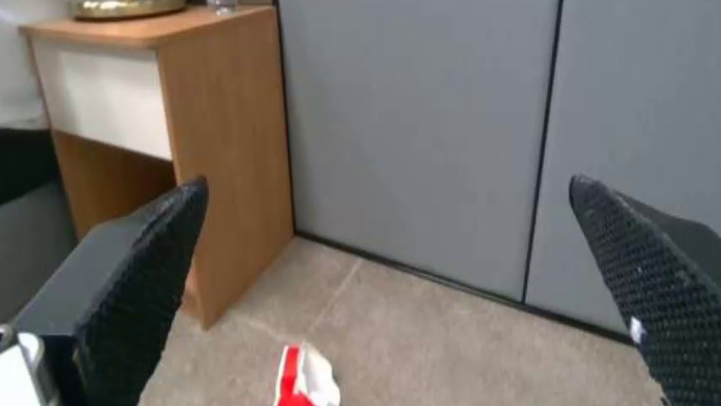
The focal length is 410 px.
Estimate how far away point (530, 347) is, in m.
0.732
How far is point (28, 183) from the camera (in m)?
0.883
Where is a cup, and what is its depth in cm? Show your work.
Position in the image: (304, 395)
Endpoints: (275, 394), (340, 405)
Size in pixels = √((340 - 275)² + (405 - 394)²) = 66 px
Physical size ≈ 10.9 cm
Distance = focal length · physical size / size in pixels = 410 · 10.9 / 66 = 67.7 cm
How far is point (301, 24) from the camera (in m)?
0.836
